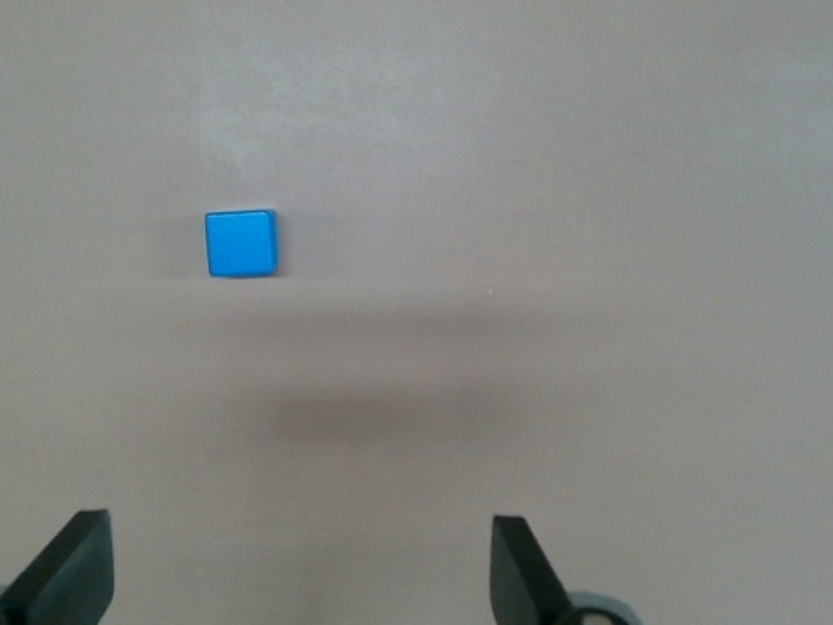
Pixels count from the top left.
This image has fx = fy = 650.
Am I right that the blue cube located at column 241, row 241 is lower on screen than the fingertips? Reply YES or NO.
NO

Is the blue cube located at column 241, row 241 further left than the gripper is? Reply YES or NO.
YES

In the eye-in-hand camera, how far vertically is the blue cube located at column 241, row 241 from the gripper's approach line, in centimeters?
up 6.0

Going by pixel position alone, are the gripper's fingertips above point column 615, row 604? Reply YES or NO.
YES

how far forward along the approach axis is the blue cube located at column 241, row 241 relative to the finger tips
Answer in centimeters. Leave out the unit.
34.8

